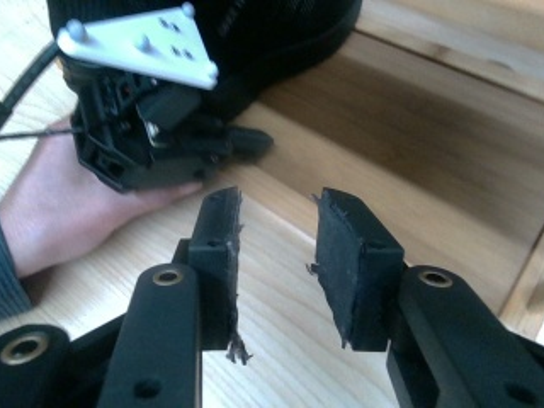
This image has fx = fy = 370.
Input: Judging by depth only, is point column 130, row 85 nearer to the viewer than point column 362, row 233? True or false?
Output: false
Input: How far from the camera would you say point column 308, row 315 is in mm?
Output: 243
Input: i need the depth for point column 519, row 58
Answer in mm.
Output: 346
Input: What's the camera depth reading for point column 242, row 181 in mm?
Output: 288
